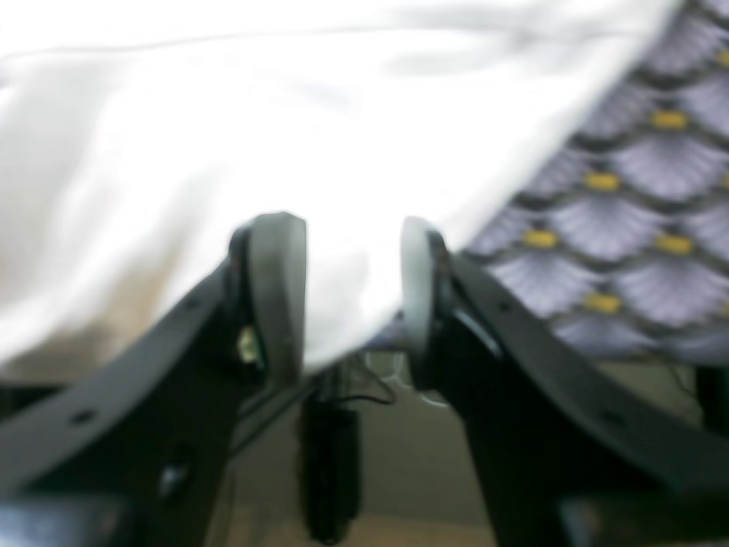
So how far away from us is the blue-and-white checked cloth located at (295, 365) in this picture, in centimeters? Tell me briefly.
I don't see any blue-and-white checked cloth in this image.
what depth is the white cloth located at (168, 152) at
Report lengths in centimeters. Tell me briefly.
Close to 15.7 centimeters.
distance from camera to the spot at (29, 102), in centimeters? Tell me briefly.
Maybe 16.9 centimeters.
